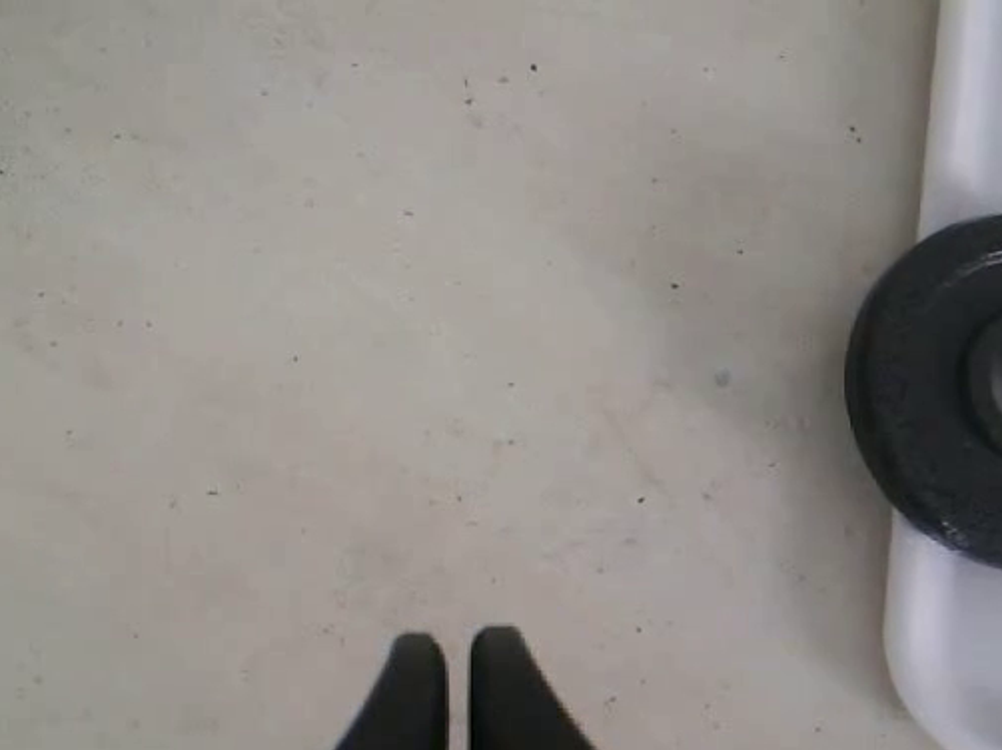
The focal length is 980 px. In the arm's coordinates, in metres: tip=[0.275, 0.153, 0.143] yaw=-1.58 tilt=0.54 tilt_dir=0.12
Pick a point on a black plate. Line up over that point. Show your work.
Black plate: pixel (915, 401)
Where the gripper would land: (486, 653)
Error right in the image ≈ 0.107 m
Error up in the image ≈ 0.065 m
Image right, in the arm's axes = (cos(yaw), sin(yaw)) = (cos(-1.58), sin(-1.58)) = (-0.009, -1.000)
Image up, in the arm's axes = (-sin(yaw), cos(yaw)) = (1.000, -0.009)
Move = error right × image right + error up × image up = 0.107 × (-0.009, -1.000) + 0.065 × (1.000, -0.009) = (0.064, -0.108) m
Goal = tip + move = (0.275, 0.153) + (0.064, -0.108) = (0.339, 0.045) m
Length of the move = √(0.064² + (-0.108)²) = 0.126 m
Lined up to begin with (within 0.02 m)? 0.126 ≥ 0.02, so no
